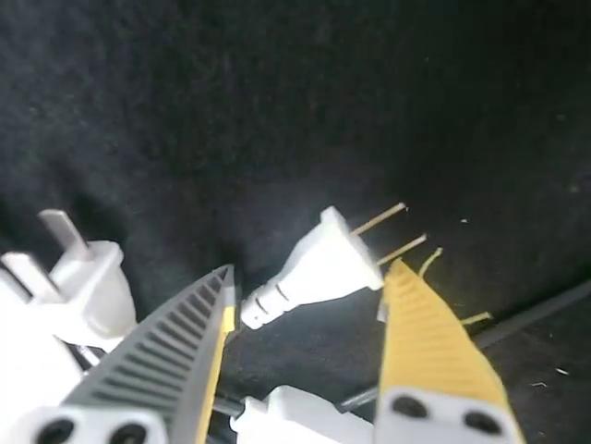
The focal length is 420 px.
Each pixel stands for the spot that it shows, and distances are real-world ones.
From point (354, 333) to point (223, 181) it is 0.07 m.
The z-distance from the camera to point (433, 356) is 0.09 m.
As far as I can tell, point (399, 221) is 0.11 m from the camera.
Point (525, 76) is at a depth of 0.10 m.
